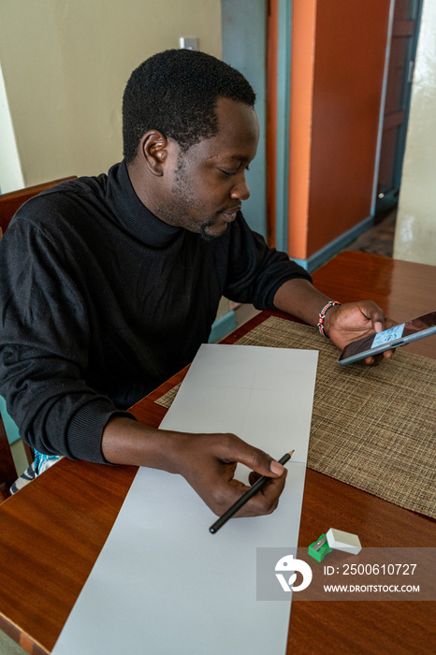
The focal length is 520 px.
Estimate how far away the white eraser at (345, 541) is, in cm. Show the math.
Opposite edges: (325, 537), (361, 547)
Physical size ≈ 4.1 cm
Size in pixels = sqrt((361 - 325)^2 + (547 - 537)^2) = 37 px
Depth = focal length * physical size / size in pixels = 520 * 4.1 / 37 = 57.6 cm
